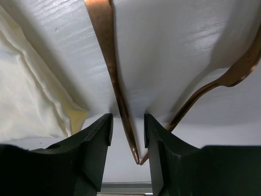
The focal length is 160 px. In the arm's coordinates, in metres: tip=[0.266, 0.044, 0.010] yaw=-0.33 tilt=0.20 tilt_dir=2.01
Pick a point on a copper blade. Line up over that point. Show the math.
Copper blade: at (106, 45)
Where the gripper would land: (128, 117)
Gap right in the picture ≈ -0.011 m
Gap up in the picture ≈ 0.070 m
Picture right, in the arm's axes = (cos(yaw), sin(yaw)) = (cos(-0.33), sin(-0.33)) = (0.946, -0.324)
Picture up, in the arm's axes = (-sin(yaw), cos(yaw)) = (0.324, 0.946)
Move = gap right × picture right + gap up × picture up = -0.011 × (0.946, -0.324) + 0.070 × (0.324, 0.946) = (0.012, 0.070) m
Target = tip + move = (0.266, 0.044) + (0.012, 0.070) = (0.278, 0.114) m
Distance to move = √(0.012² + 0.070²) = 0.071 m
Already lined up (within 0.02 m)? 0.071 ≥ 0.02, so no
